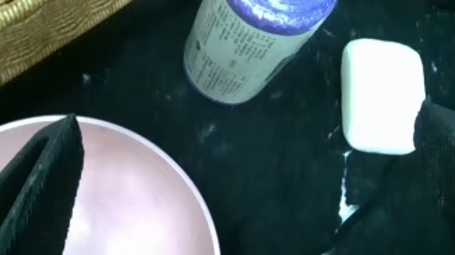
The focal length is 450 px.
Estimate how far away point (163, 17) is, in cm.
32.9
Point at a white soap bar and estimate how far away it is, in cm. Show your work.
Pixel: (383, 78)
Endpoints: (342, 96), (424, 96)
Apparent size = 424 − 342 = 82 px
True size ≈ 6.4 cm
Distance = focal length × true size / apparent size = 450 × 6.4 / 82 = 35.1 cm
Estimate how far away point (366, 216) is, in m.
0.322
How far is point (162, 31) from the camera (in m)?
0.326
